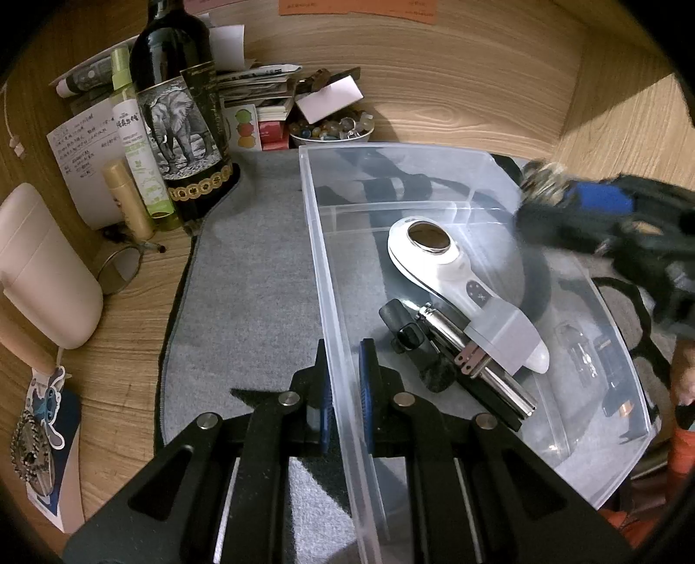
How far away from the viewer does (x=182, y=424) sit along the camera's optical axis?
12.7cm

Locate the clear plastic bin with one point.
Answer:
(434, 149)

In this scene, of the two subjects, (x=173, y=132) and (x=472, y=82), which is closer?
(x=173, y=132)

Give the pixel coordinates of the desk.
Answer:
[108,313]

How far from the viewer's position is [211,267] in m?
0.201

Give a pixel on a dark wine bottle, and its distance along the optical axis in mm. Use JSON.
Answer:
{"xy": [178, 108], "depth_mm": 136}

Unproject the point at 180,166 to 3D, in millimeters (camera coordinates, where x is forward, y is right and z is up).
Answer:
(172, -136, 93)

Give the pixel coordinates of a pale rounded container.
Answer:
(39, 269)

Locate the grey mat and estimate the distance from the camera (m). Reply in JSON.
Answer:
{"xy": [256, 277], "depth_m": 0.198}

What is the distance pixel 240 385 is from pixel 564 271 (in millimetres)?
313

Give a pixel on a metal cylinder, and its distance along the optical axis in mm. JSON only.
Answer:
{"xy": [499, 385], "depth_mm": 135}

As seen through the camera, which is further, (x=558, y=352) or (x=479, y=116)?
(x=479, y=116)

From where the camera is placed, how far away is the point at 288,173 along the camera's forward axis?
264 millimetres

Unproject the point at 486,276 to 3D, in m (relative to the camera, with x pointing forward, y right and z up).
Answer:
(0.207, 0.118, 0.004)

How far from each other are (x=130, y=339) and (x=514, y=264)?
35.1 cm

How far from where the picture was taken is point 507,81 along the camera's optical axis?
0.947 ft

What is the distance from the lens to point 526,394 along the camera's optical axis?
130 mm

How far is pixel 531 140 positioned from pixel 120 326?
26.56 inches

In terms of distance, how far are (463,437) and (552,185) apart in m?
0.103

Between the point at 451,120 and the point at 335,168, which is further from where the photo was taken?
the point at 451,120

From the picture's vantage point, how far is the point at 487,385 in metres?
0.139

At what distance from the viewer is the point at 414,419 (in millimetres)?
67

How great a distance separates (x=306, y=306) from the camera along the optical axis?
18.5 cm
